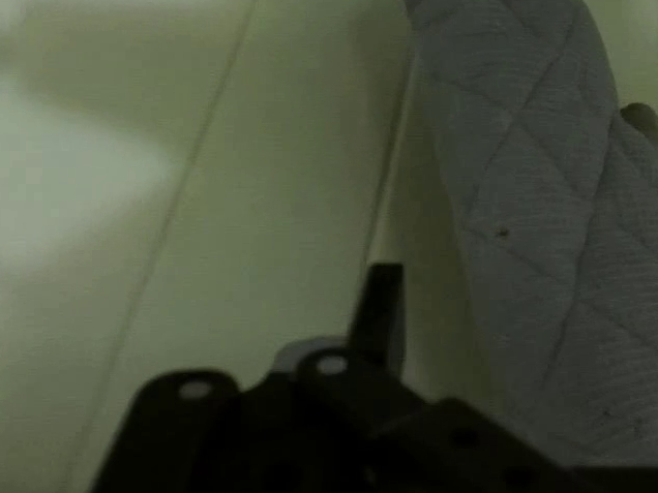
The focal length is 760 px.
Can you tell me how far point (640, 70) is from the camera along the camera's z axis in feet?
1.477

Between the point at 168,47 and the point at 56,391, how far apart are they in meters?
0.156

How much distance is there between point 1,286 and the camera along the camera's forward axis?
11.38 inches

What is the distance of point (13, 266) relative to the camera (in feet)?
0.962

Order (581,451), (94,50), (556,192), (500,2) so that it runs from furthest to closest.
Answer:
1. (94,50)
2. (500,2)
3. (556,192)
4. (581,451)

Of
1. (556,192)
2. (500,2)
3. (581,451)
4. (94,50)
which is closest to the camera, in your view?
(581,451)

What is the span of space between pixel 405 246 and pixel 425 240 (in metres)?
0.011

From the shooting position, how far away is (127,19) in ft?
1.146

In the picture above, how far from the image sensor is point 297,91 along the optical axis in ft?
1.188

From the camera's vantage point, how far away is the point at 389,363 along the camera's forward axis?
131mm

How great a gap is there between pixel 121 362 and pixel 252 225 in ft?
0.246

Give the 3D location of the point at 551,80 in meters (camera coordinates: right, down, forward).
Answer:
(0.089, -0.067, 0.292)

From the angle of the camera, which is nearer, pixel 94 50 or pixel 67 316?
pixel 67 316

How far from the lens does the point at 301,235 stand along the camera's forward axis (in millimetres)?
332

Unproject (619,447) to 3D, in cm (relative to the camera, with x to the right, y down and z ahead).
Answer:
(9.0, 6.3, 22.8)

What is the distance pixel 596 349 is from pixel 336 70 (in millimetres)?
199

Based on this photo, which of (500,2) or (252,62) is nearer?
(500,2)

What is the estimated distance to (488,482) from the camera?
0.084 metres

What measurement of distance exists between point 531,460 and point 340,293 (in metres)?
0.240

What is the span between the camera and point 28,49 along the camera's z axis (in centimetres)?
32.9

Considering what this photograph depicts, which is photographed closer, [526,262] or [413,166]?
[526,262]

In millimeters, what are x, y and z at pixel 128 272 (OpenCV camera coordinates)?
(-74, 9, 304)
